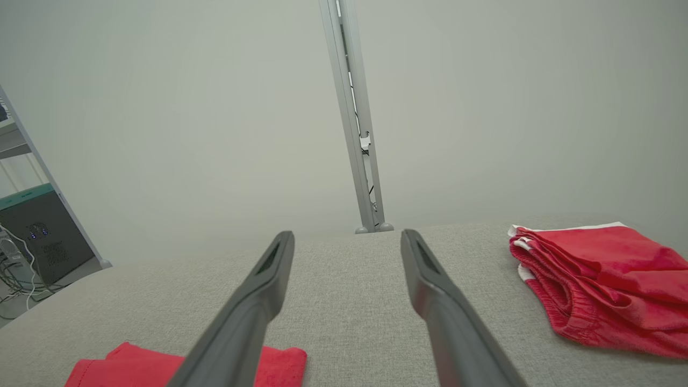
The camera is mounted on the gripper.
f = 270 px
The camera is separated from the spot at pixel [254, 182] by 76.1 cm.
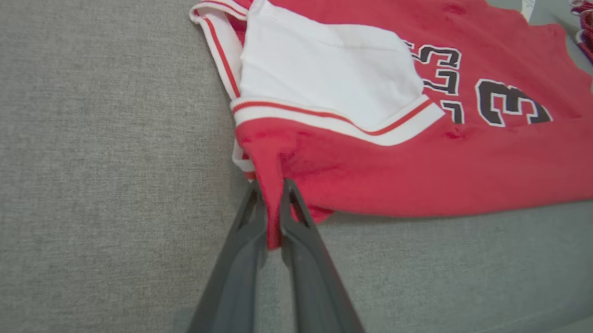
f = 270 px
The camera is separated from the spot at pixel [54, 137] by 12.7 cm.
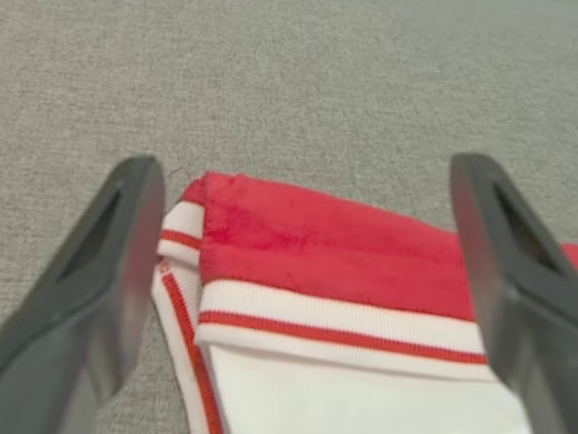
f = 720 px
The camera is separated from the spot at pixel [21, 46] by 29.8 cm.
